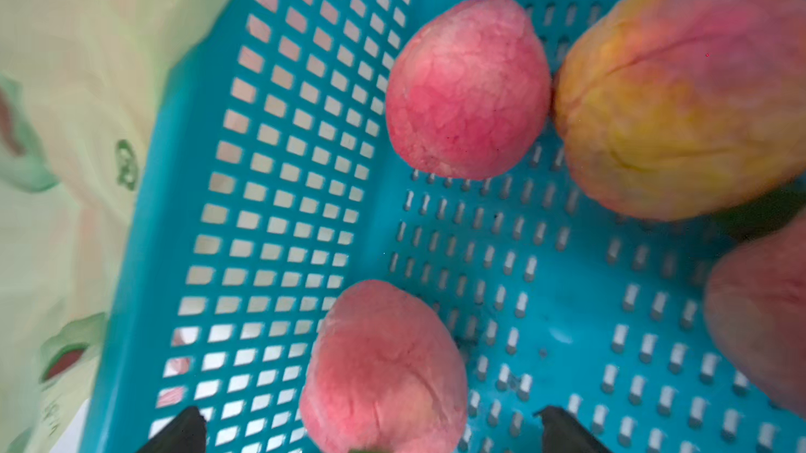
the pink peach located at <383, 377> observed depth	4.9 inches
the basket located at <293, 178> observed depth	6.1 inches
estimated width of the pink peach located at <383, 377>	2.3 inches
